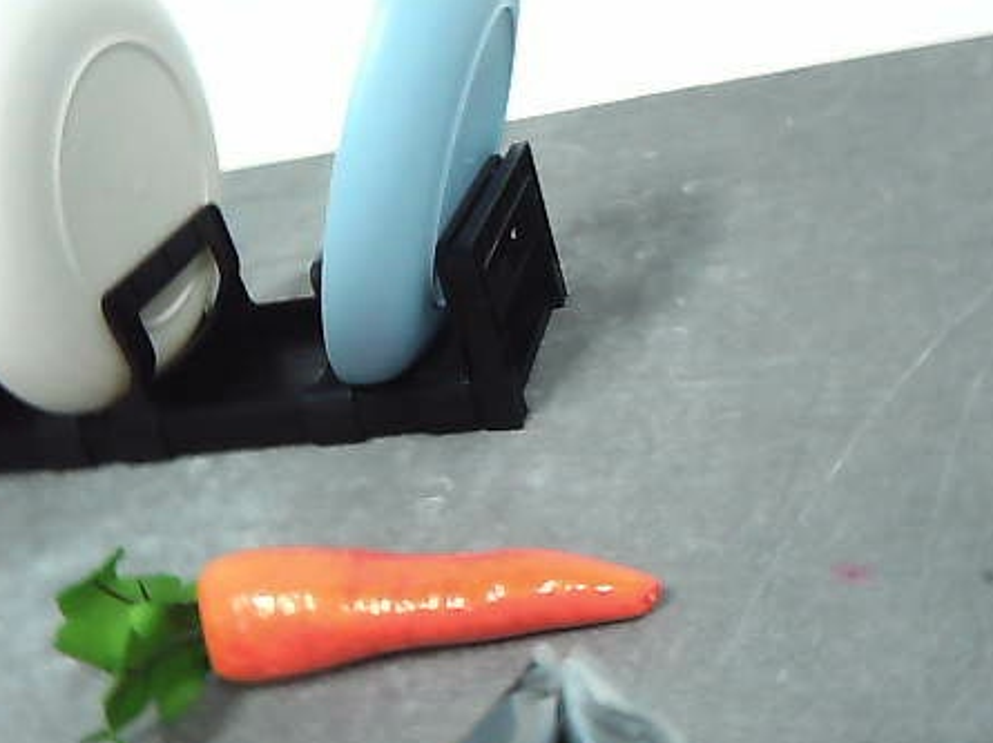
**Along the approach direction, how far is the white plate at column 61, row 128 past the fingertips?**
roughly 28.8 cm

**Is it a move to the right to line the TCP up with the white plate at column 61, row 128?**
nope

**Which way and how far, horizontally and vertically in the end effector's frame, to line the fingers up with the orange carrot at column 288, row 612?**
left by 8.2 cm, down by 7.2 cm

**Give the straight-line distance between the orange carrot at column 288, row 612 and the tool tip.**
roughly 18.7 cm

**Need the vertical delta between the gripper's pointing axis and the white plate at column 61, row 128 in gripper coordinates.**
up by 6.1 cm

